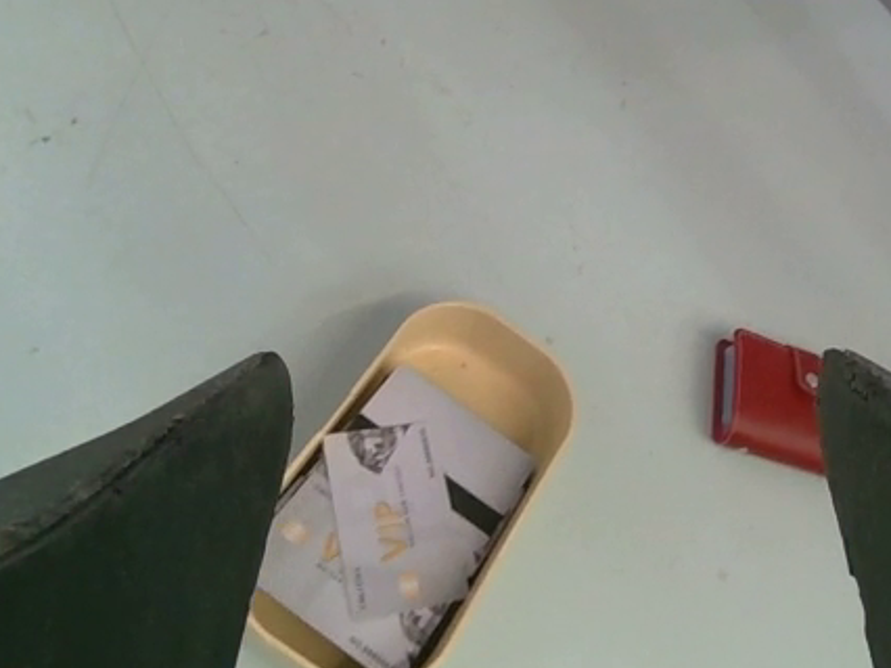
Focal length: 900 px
- How much reach is still needed along the approach axis to get level with the beige oval tray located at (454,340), in millimetres?
- Approximately 193 mm.
- how far left or right do the fingers have to go to be in line with the wallet
Report lengths in millimetres.
- 128 mm right.
- Would the hand remain short of the wallet following a 400 mm forward move along its axis? Reply YES or NO.
- NO.
